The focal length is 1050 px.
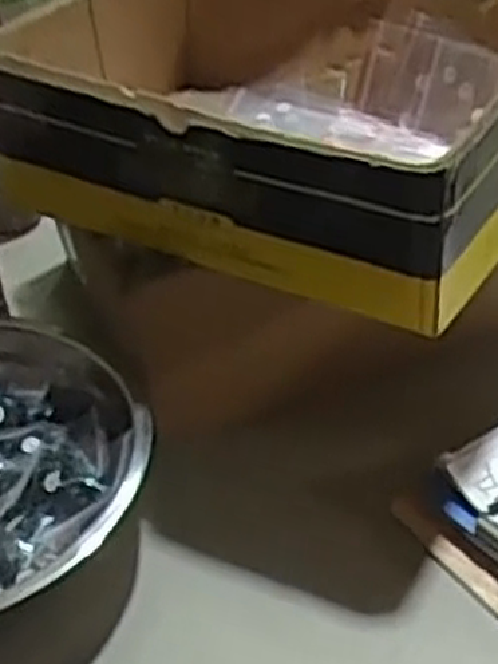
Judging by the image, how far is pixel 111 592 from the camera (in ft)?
1.985

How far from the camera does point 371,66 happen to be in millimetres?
741

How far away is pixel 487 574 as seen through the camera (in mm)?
569

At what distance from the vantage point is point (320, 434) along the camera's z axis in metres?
0.664

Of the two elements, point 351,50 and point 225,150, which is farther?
point 351,50

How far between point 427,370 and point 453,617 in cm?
19.2

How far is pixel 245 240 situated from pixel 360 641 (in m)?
0.227

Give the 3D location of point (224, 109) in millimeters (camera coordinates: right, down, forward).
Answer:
(-16, -158, 778)

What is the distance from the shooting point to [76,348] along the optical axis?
67.1 centimetres

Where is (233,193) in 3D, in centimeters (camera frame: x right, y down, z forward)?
(-0.7, -7.2, 56.7)

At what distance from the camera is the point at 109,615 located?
0.595 meters

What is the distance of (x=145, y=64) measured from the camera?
0.750m

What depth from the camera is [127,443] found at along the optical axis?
596mm

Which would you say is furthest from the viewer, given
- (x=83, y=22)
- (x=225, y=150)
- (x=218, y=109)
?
(x=218, y=109)

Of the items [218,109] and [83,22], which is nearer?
[83,22]

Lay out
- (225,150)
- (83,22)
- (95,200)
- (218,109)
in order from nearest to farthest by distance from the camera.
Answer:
(225,150), (95,200), (83,22), (218,109)

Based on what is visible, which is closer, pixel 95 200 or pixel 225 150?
pixel 225 150

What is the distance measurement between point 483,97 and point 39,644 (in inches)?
17.30

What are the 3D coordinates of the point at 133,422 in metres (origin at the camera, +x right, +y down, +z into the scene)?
(-0.065, 0.052, 0.601)

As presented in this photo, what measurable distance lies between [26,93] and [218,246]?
0.449 feet

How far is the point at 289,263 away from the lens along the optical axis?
0.580m

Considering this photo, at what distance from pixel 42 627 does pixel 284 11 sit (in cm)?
44.8

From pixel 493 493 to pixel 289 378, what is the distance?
6.08 inches
